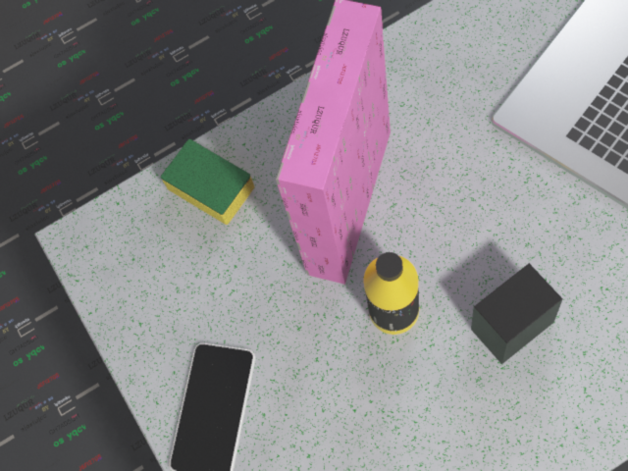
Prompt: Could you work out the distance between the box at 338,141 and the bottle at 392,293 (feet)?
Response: 0.7 feet

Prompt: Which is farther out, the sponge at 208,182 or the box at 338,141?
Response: The sponge

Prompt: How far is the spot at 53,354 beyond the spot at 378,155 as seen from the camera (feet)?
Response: 2.2 feet

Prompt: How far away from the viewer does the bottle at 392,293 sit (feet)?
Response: 3.8 feet

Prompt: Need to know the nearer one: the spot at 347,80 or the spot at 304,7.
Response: The spot at 347,80

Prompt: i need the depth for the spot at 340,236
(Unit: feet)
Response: 4.0 feet

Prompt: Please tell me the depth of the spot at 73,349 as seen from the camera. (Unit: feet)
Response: 6.6 feet

